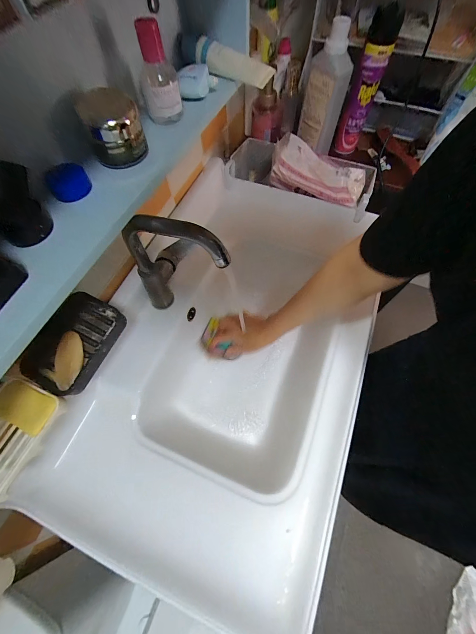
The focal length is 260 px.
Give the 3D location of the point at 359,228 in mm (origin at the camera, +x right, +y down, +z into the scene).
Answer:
(305, -222, 649)

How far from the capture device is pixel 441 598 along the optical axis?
0.908 metres

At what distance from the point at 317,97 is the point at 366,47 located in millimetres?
122

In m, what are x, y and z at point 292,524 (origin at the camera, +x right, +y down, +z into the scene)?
(0.084, 0.321, 0.399)

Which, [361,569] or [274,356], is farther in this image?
[361,569]

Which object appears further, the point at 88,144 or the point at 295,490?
the point at 295,490

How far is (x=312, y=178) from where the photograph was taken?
654mm

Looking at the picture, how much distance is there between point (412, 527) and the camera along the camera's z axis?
0.520 metres

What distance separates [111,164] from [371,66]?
0.677 meters

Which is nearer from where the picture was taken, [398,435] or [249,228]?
[398,435]

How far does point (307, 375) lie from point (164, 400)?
12.95 inches

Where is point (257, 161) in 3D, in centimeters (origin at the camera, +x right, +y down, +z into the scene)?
(5.8, -46.7, 77.4)

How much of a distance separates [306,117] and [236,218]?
12.88 inches

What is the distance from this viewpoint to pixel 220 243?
0.345m

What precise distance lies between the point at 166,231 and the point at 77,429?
386mm

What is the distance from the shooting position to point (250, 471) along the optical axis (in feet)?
1.511

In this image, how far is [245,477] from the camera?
1.469 feet

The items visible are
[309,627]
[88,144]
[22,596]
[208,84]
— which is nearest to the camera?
[88,144]

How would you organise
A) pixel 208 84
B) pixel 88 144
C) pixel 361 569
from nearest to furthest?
pixel 88 144 → pixel 208 84 → pixel 361 569

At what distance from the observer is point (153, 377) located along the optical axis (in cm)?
57.0

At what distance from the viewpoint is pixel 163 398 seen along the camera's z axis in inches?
22.45

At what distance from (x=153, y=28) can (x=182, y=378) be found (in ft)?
1.864

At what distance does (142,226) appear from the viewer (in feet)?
1.116
